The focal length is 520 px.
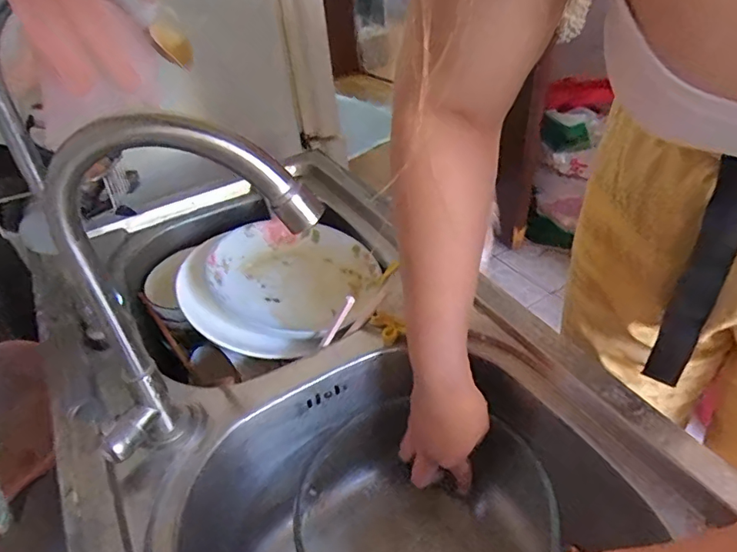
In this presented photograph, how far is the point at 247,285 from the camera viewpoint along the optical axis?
58.2 centimetres

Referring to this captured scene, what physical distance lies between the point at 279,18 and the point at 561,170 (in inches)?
40.99

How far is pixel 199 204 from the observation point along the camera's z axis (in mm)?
709

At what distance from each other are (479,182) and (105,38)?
32.4cm

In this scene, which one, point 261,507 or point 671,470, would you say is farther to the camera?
point 261,507

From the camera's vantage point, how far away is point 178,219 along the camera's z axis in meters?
0.699

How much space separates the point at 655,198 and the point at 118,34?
46.4 centimetres

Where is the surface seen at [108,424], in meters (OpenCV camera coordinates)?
(-0.192, 0.110, 0.380)

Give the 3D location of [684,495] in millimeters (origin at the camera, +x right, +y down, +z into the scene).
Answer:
(220, 153, 359)

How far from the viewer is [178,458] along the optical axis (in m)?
0.404

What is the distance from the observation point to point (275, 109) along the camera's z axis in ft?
2.879

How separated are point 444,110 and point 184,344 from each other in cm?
43.5

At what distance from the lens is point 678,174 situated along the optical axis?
15.73 inches

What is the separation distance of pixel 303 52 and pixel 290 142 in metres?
0.153

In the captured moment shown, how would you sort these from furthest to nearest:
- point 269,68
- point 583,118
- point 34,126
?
point 583,118, point 269,68, point 34,126

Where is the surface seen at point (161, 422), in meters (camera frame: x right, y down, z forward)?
(-0.162, 0.115, 0.405)

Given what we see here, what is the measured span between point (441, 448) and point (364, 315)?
0.146m

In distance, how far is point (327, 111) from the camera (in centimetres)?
92.8

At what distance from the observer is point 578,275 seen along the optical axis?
0.552 meters

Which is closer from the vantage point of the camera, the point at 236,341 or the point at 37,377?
the point at 236,341

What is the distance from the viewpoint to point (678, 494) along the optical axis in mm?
362

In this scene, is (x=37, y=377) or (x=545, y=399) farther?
(x=37, y=377)

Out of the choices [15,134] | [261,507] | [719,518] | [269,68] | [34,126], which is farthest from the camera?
[269,68]
